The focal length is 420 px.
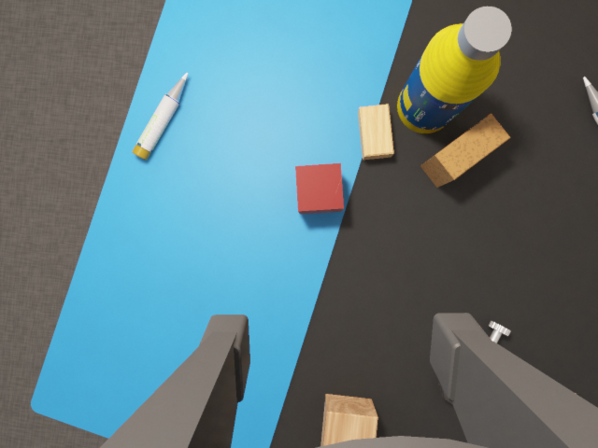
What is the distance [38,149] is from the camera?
107.1cm

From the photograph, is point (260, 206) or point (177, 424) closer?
point (177, 424)

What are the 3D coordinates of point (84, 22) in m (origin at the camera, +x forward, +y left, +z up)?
(1.080, 0.557, 0.523)

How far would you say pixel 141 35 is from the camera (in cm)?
107.2

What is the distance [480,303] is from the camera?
0.41m

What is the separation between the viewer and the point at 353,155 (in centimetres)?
42.1

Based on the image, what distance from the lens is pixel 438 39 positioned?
307 millimetres

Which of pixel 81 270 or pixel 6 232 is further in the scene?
pixel 6 232

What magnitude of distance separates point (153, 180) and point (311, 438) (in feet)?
1.00

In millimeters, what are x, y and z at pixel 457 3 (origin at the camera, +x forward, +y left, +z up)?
(425, -162, 226)

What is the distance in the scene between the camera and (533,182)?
0.41 meters

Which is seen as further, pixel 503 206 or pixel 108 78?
pixel 108 78

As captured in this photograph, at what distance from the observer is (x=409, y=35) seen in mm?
425

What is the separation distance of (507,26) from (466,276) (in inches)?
9.18

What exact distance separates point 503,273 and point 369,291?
5.24 inches

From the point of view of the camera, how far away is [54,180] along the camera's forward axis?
106.6 cm

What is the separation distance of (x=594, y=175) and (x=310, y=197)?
0.937 feet
